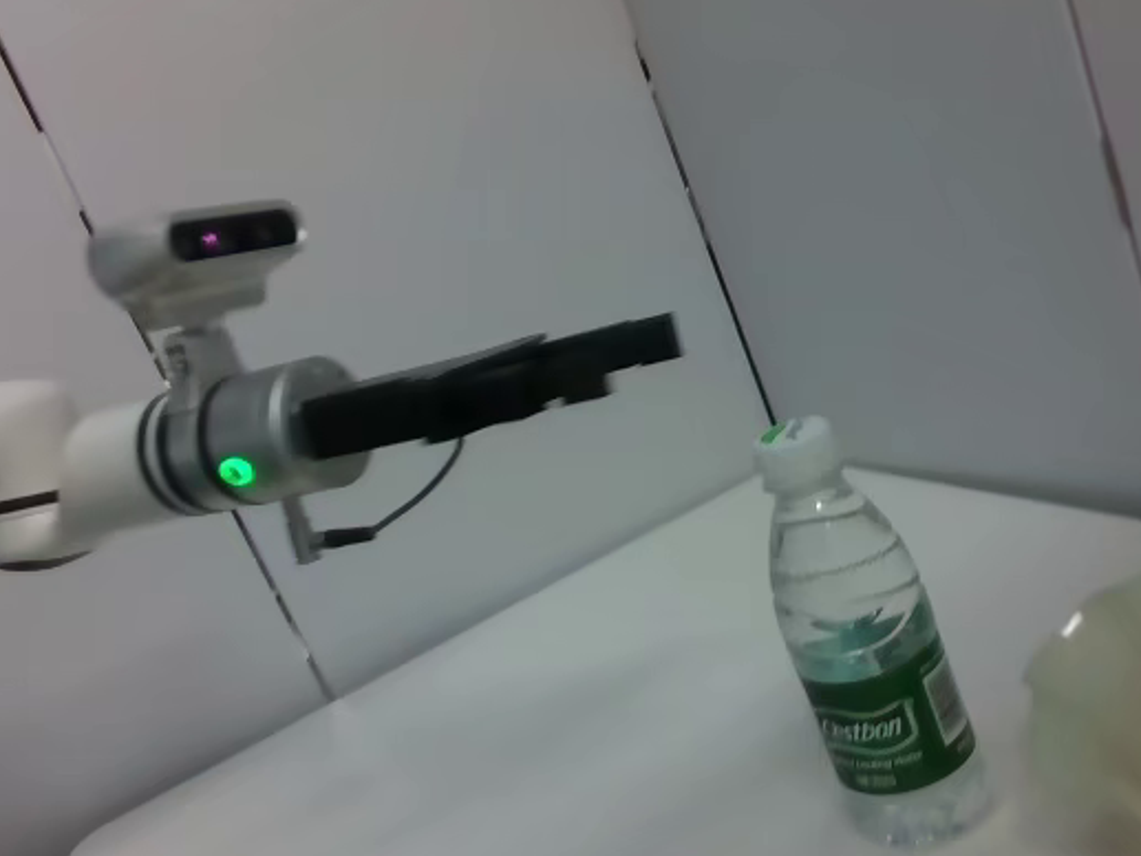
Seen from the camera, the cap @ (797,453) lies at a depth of 49 cm.
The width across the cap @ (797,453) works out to 3 cm.
